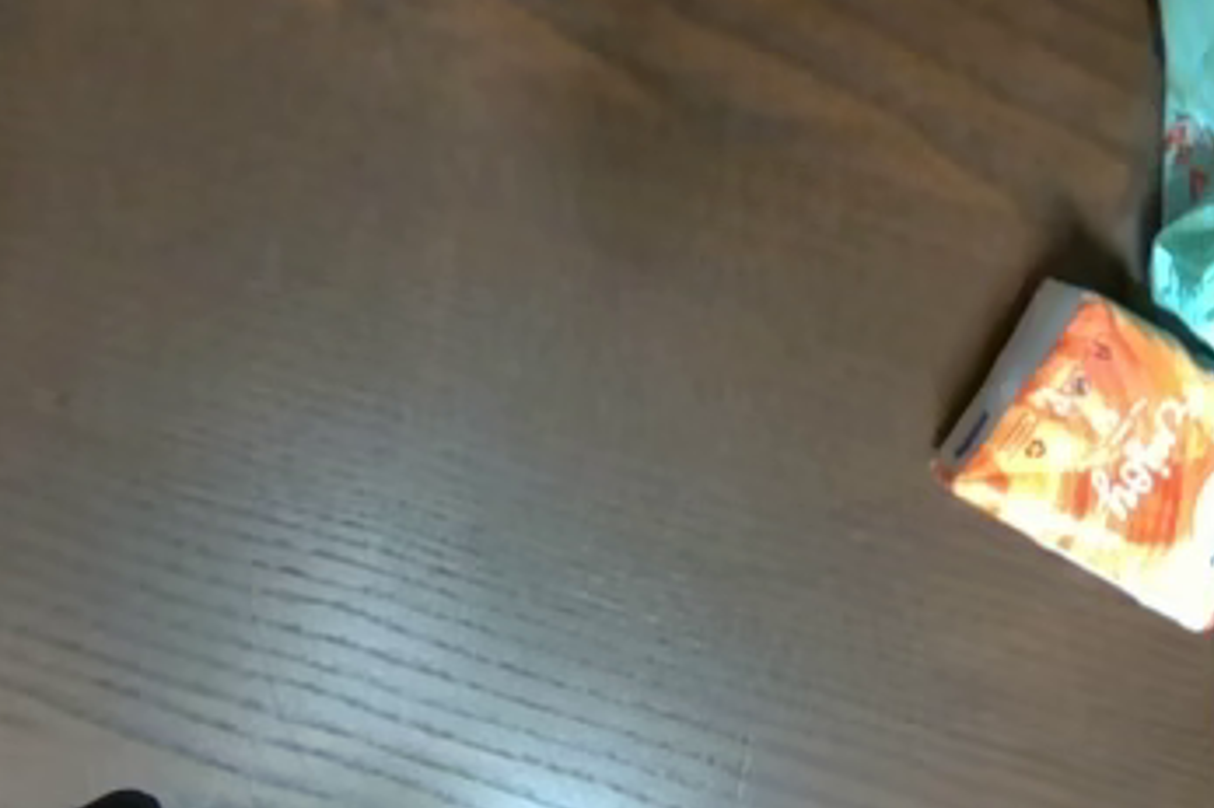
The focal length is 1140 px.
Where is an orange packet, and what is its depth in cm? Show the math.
Location: (1114, 452)
Opposite edges: (1068, 559), (1191, 355)
Apparent size = √((1191 - 1068)² + (559 - 355)²) = 238 px
True size ≈ 5.2 cm
Distance = focal length × true size / apparent size = 1140 × 5.2 / 238 = 24.9 cm
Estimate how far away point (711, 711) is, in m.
0.282
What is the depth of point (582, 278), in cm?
26.2
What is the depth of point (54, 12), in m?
0.244
